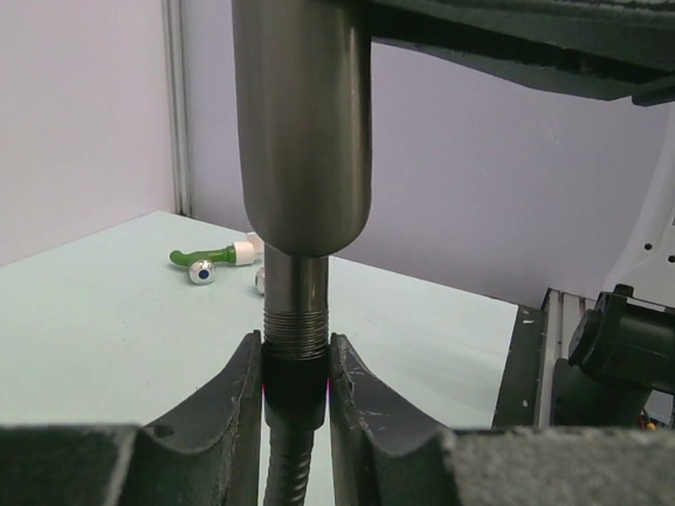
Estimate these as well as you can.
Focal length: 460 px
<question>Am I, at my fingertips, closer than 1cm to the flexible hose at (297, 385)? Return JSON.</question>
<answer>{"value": false}</answer>
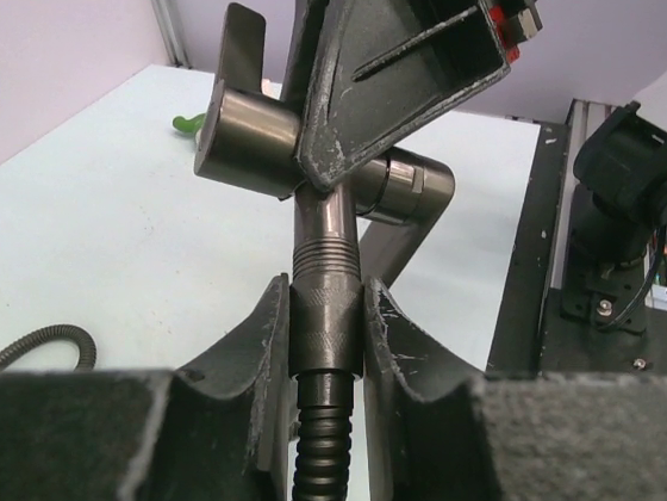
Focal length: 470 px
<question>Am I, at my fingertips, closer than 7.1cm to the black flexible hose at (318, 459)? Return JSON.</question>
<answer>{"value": true}</answer>
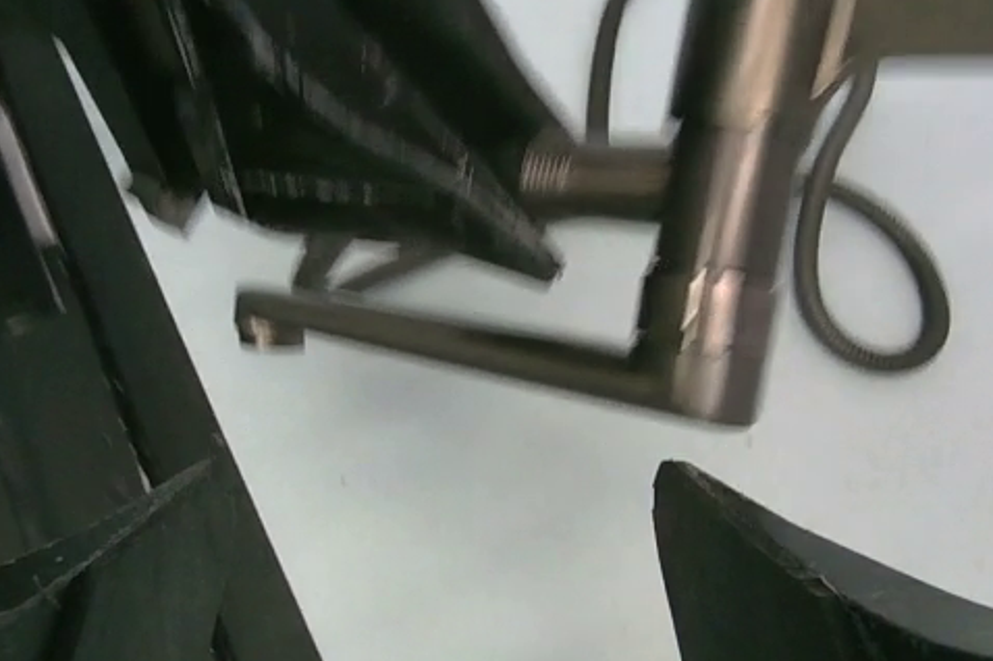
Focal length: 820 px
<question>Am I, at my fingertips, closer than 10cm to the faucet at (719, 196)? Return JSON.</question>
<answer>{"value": true}</answer>
